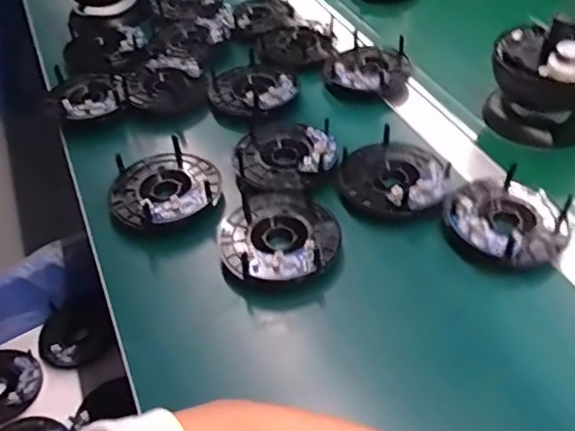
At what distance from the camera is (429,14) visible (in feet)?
4.03

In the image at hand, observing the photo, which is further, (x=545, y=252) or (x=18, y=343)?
(x=18, y=343)

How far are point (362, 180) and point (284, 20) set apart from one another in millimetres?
323

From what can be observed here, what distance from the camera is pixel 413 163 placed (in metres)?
0.56

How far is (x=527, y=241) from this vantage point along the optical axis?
0.47 meters

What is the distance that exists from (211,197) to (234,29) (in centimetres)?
30.4

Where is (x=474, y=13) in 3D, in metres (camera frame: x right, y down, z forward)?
(0.386, -0.416, 1.177)

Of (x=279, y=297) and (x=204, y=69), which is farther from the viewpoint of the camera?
(x=204, y=69)

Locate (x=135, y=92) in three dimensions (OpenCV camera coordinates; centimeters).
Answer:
(-17.2, -14.0, 64.7)

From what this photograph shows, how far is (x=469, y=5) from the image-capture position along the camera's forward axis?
3.858 ft

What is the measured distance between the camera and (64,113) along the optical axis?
24.25 inches

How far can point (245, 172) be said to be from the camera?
54.6 centimetres

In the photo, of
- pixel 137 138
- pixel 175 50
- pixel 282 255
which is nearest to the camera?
pixel 282 255

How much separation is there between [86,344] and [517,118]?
574 millimetres

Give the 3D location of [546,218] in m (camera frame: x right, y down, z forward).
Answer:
(0.226, 0.003, 0.500)

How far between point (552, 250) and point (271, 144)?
27.6cm

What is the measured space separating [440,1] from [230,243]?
930 millimetres

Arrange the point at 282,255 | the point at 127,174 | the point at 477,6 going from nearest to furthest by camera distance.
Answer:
1. the point at 282,255
2. the point at 127,174
3. the point at 477,6

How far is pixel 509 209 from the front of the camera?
19.72 inches

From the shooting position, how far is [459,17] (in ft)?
3.93

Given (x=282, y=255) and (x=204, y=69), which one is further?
(x=204, y=69)

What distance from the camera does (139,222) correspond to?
51.6cm

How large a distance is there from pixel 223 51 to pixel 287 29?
0.319 feet
